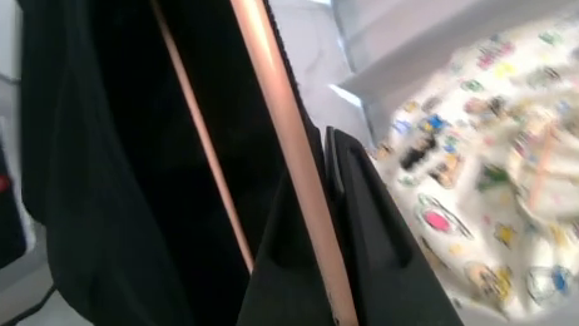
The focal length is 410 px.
Q1. Can you tell how far the surface at [33, 291] is from the camera in millimeters?
A1. 708

Q2. Can you tell how far the surface at [440, 42] is from the camera in millimeters?
A2. 1189

Q3. Can you tell how far the surface at [384, 117] is from the camera in millimeters?
A3. 1485

Q4. Can you tell how far the surface at [565, 123] is from the camera in millimeters?
A4. 419

Q5. Can you tell how far the surface at [402, 30] is from the camera in millimeters?
A5. 1338

Q6. Can you tell how far the surface at [557, 114] is from the camera in millimeters?
A6. 424

Q7. How far are the surface at [440, 42] and the surface at [384, 117] from each other in millimeters?
A7. 366

Q8. Give the depth of the surface at [520, 112] relative to the camera. Use millimeters.
A8. 455

